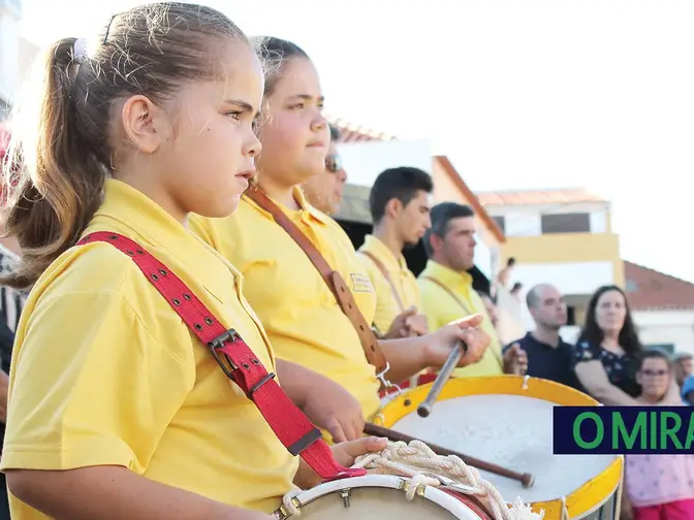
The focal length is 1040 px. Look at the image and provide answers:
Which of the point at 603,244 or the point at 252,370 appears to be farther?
the point at 603,244

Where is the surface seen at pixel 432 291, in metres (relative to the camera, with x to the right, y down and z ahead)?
(0.44, 0.16, 5.33)

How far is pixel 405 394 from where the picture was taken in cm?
267

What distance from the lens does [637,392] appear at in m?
5.28

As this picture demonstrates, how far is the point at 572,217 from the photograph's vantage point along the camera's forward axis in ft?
112

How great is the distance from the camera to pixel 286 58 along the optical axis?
2.69 metres

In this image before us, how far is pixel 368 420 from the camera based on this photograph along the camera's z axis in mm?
2521

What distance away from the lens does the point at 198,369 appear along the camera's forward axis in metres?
1.53

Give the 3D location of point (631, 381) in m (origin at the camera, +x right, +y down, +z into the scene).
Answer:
(1.46, 0.62, 5.33)

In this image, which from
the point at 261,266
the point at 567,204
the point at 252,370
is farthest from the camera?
the point at 567,204

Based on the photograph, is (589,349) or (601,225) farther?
(601,225)

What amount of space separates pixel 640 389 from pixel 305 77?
3249 mm

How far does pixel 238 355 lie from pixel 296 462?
276mm

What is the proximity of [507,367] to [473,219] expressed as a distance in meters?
1.25

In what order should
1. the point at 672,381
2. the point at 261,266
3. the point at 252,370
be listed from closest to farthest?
the point at 252,370 → the point at 261,266 → the point at 672,381

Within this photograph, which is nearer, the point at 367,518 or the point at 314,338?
the point at 367,518

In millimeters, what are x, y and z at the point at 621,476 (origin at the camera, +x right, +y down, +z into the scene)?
(691, 545, 2612)

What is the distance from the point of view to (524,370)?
198 inches

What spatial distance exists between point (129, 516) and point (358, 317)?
4.33 ft

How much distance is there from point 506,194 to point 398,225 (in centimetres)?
2661

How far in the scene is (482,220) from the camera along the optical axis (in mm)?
20428

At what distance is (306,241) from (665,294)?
40043 mm

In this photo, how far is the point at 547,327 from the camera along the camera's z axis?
5763mm
